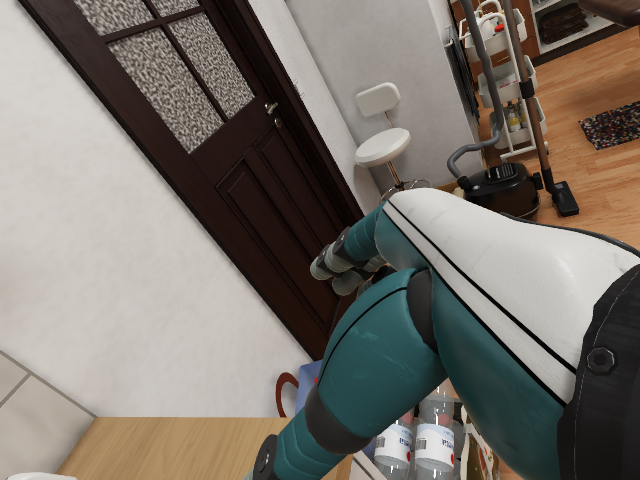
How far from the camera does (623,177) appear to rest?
1785 mm

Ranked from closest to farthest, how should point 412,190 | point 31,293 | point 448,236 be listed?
point 448,236, point 412,190, point 31,293

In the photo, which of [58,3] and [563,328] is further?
[58,3]

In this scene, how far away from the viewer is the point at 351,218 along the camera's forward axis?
2.102 meters

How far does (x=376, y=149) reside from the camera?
2047mm

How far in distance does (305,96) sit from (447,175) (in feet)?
3.501

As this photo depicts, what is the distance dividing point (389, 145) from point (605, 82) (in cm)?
177.0

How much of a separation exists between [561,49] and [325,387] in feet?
13.435

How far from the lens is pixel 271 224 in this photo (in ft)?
5.089

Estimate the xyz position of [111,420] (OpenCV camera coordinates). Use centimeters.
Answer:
(-40.2, 34.8, 70.8)

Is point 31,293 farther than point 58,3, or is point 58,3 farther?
point 58,3

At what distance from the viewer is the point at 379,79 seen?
2.128 meters

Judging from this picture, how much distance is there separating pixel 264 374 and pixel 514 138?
2.011 meters

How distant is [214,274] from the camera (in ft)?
3.668

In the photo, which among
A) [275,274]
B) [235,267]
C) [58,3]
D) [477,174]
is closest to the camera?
[58,3]

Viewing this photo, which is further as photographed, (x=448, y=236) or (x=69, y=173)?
(x=69, y=173)

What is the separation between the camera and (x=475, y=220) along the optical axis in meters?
0.090

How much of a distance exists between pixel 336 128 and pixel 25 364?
6.180 feet

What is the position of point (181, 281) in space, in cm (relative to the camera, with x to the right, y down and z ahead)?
(-38.1, 11.4, 101.1)

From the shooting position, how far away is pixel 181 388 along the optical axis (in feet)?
3.065

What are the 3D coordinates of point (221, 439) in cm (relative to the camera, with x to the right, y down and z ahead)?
(-14.4, 29.1, 53.5)

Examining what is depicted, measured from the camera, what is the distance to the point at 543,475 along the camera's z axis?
5.6 centimetres

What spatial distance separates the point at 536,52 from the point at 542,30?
0.848ft
